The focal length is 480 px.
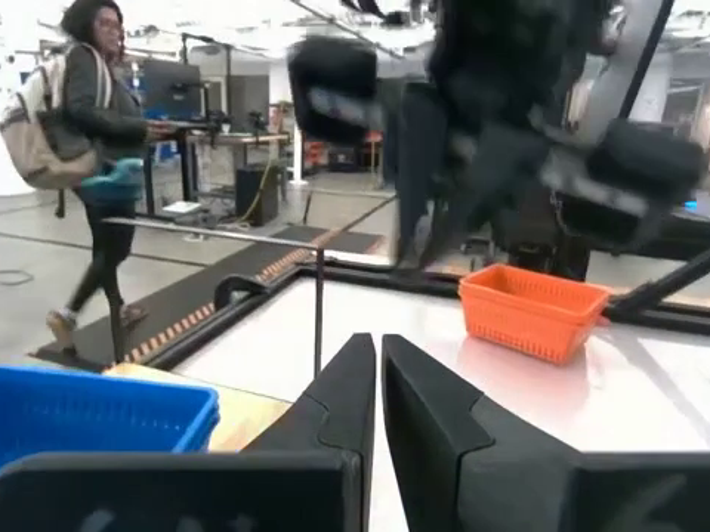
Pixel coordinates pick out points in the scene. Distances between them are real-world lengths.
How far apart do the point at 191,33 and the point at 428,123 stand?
426.5 centimetres

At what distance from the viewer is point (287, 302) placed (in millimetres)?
594

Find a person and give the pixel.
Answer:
(92, 175)

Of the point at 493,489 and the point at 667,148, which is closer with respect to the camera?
the point at 493,489

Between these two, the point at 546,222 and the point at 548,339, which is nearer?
the point at 548,339

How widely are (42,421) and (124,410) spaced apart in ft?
0.19

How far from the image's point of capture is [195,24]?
3.81 m

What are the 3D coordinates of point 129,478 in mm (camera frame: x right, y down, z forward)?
(-16, 15, 33)

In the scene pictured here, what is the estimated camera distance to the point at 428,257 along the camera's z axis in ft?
0.65

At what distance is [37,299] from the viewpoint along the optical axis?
2.41 metres

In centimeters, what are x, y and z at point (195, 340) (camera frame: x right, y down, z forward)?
(-16.6, 7.8, 49.1)

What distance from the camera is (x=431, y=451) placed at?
0.225 ft

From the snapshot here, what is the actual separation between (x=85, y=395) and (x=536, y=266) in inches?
24.71

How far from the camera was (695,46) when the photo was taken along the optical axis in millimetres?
3224

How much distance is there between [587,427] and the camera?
39.2 cm

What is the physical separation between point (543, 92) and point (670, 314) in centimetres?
49.5

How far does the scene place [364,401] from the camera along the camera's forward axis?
0.07 m

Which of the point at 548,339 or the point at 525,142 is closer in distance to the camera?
the point at 525,142
